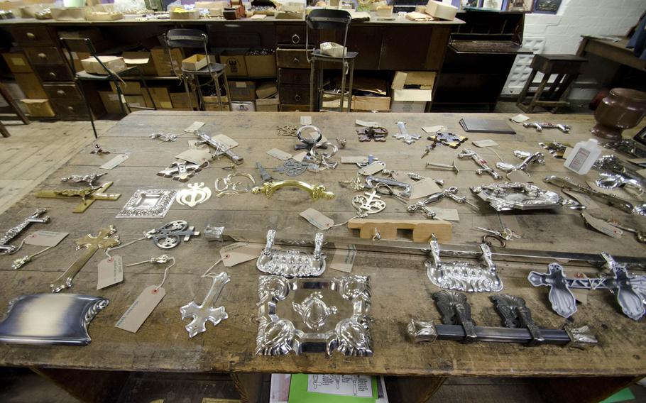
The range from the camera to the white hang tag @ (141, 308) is 77.9 cm.
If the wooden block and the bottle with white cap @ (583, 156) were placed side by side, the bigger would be the wooden block.
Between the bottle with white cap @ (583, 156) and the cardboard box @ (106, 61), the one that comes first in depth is the bottle with white cap.
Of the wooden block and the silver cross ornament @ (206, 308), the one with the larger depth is the wooden block.
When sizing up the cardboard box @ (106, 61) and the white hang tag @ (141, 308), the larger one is the cardboard box.
